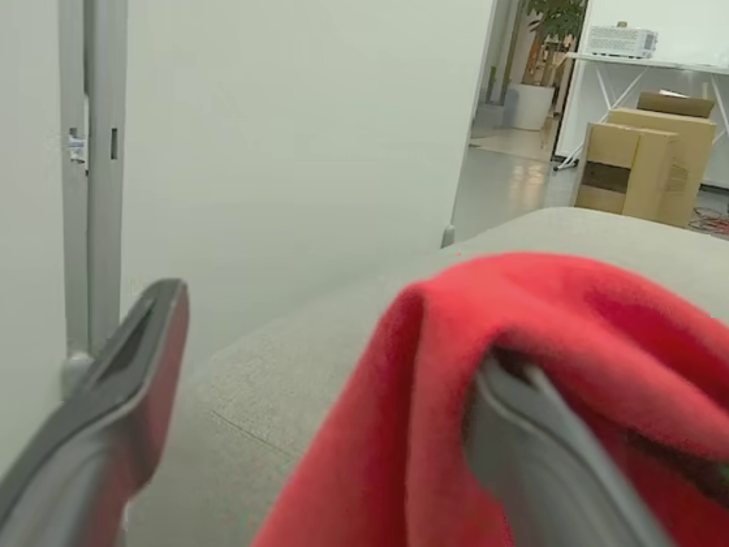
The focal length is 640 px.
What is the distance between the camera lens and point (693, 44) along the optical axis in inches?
139.67

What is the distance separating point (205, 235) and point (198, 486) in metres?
0.443

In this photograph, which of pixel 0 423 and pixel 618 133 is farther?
pixel 618 133

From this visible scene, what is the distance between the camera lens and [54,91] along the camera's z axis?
61.5 centimetres

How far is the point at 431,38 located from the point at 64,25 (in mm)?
762

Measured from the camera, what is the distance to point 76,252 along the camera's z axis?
693 millimetres

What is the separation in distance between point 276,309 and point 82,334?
1.222 ft

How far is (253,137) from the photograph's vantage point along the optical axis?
88.3cm

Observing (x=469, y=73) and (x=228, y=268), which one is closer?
(x=228, y=268)

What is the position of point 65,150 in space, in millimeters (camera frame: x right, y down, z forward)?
(-317, -132, 646)

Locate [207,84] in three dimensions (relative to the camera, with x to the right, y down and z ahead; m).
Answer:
(-0.196, -0.240, 0.784)

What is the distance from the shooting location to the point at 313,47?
3.060 feet

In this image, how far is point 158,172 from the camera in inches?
29.96

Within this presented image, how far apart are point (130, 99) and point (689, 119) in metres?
2.668

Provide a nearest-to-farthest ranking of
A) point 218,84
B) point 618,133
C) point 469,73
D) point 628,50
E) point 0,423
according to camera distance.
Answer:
point 0,423 → point 218,84 → point 469,73 → point 618,133 → point 628,50

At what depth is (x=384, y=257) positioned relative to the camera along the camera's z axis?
1.312m

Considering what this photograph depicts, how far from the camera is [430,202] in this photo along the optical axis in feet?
4.597

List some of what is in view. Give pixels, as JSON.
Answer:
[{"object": "cloth", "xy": [607, 337]}]
